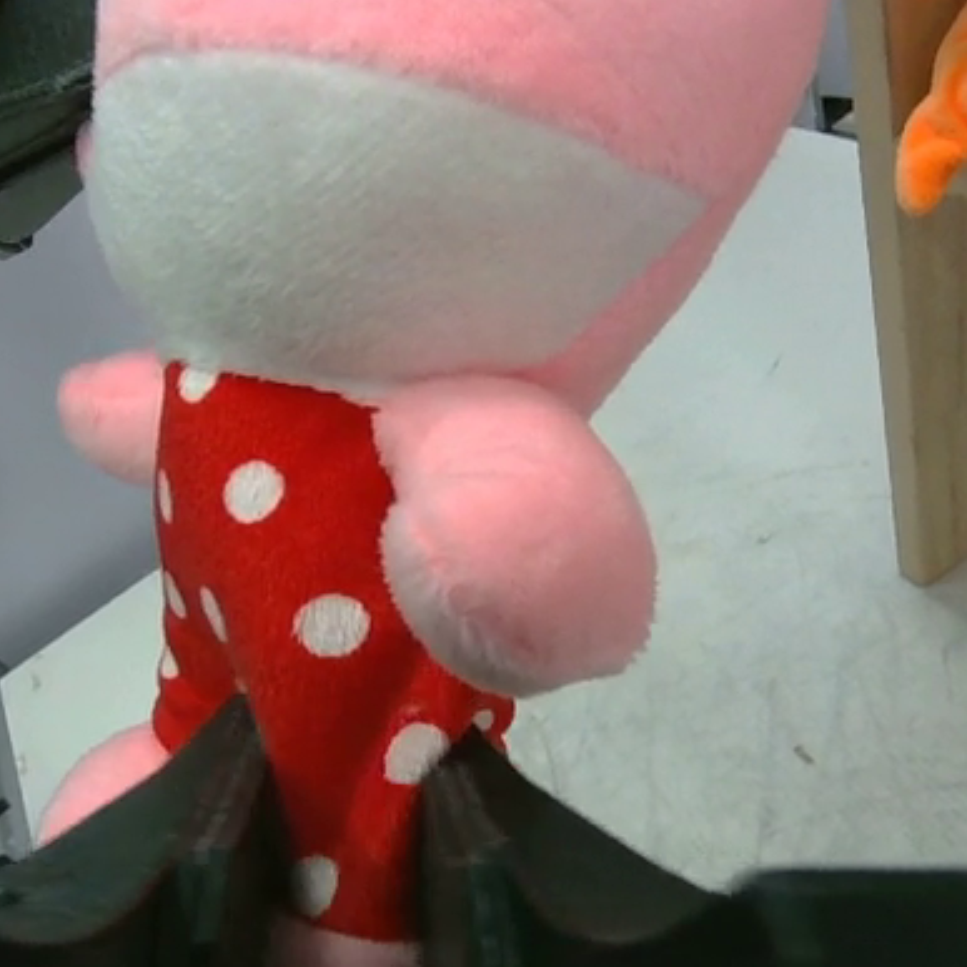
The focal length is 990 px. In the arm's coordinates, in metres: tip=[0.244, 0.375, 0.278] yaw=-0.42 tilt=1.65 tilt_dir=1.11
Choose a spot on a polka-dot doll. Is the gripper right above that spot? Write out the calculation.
Polka-dot doll: at (404, 214)
Going straight down, the gripper lands at: (326, 704)
Gap right in the image: about 0.040 m
Gap up in the image: about 0.006 m
Image right, in the arm's axes = (cos(yaw), sin(yaw)) = (cos(-0.42), sin(-0.42)) = (0.913, -0.408)
Image up, in the arm's axes = (-sin(yaw), cos(yaw)) = (0.408, 0.913)
Move = gap right * image right + gap up * image up = 0.040 * (0.913, -0.408) + 0.006 * (0.408, 0.913) = (0.039, -0.011) m
Goal = tip + move = (0.244, 0.375) + (0.039, -0.011) = (0.283, 0.364) m
Length of the move = sqrt(0.039^2 + (-0.011)^2) = 0.041 m
Lined up (within 0.02 m)? 0.041 >= 0.02, so no
